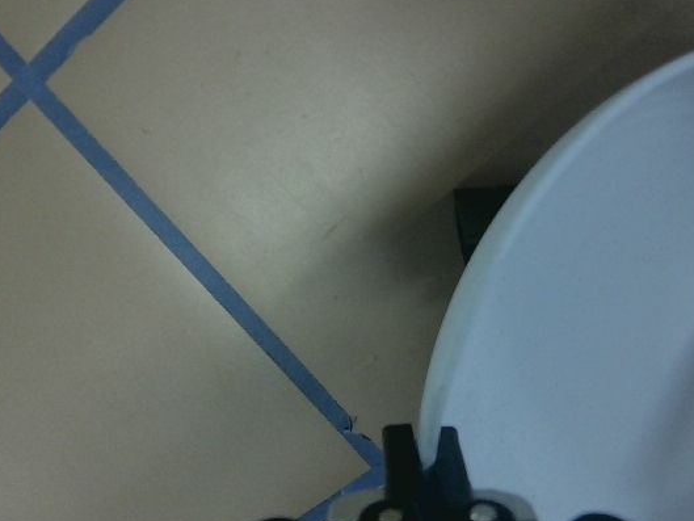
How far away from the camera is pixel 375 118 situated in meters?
0.242

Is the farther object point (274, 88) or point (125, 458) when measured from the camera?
point (125, 458)

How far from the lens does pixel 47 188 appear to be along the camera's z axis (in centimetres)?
26.7

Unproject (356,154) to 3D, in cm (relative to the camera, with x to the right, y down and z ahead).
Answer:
(0.4, -4.3, 24.7)

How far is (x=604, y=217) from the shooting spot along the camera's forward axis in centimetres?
17.5

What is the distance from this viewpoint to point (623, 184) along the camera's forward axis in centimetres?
17.2

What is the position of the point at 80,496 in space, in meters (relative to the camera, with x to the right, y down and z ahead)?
(-0.133, 0.118, 0.313)

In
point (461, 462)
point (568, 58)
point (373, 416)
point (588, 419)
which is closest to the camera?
point (461, 462)

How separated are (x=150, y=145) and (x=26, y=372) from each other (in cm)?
12.8

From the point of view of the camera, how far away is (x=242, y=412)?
28.8cm

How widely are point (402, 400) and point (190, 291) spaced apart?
0.350 ft

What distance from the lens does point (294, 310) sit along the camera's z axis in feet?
0.888

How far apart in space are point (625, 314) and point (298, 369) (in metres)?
0.143

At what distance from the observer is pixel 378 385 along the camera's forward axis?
27.7cm

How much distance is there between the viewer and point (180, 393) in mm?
289

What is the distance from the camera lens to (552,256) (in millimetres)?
172

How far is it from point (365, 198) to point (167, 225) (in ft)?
0.284

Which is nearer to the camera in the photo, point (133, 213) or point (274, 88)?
point (274, 88)

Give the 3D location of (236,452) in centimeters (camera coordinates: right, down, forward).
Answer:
(-5.2, 9.1, 29.5)

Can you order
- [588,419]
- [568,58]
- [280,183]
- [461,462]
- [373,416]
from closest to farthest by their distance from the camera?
[461,462], [588,419], [568,58], [280,183], [373,416]

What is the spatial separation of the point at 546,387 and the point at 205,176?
15.9 centimetres

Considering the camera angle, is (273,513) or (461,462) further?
(273,513)

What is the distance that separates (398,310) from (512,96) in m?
0.101
